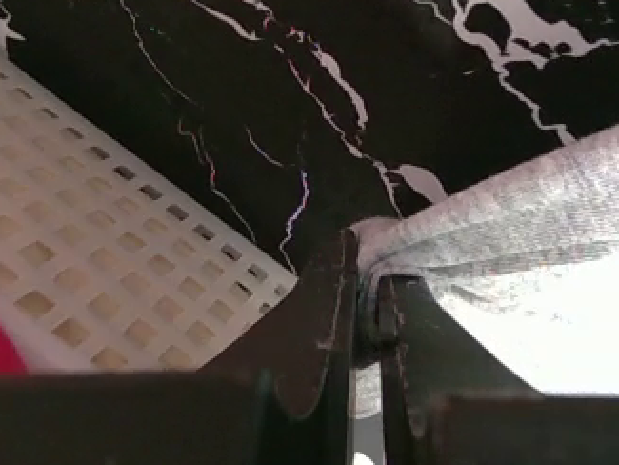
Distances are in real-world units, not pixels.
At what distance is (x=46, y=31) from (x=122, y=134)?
4.2cm

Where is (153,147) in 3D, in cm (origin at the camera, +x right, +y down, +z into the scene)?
(-5.2, -2.9, 25.6)

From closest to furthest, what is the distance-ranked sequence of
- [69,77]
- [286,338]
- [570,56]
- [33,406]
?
[33,406], [286,338], [570,56], [69,77]

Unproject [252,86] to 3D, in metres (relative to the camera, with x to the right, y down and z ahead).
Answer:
(-0.017, -0.045, 0.228)

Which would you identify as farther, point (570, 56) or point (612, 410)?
point (570, 56)

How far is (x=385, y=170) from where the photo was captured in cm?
22.2

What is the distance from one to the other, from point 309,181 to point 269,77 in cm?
3.6

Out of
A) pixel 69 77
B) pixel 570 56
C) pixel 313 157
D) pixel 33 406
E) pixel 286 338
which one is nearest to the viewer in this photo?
pixel 33 406

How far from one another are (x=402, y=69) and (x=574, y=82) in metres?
0.047

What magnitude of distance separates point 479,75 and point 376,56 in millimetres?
30

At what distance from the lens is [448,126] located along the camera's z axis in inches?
8.11

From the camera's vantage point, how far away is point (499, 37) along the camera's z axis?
0.612 feet

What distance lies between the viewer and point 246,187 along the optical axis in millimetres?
248

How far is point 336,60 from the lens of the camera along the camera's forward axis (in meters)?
0.211

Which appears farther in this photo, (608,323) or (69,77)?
(69,77)

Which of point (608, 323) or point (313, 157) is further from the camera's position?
point (313, 157)

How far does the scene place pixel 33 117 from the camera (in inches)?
9.57

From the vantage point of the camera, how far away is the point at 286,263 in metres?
0.257

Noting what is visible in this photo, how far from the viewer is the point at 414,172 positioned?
8.59 inches

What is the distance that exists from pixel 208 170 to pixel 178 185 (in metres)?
0.015

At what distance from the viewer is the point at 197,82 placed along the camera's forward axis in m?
0.236

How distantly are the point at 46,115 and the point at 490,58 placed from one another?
0.145 m

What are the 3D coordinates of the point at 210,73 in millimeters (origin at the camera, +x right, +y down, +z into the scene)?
(-31, -50, 232)
